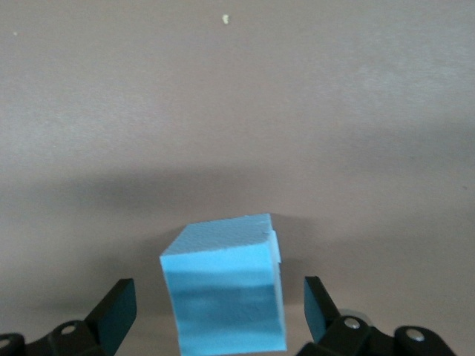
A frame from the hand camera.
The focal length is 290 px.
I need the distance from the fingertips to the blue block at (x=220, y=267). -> 1.3 inches
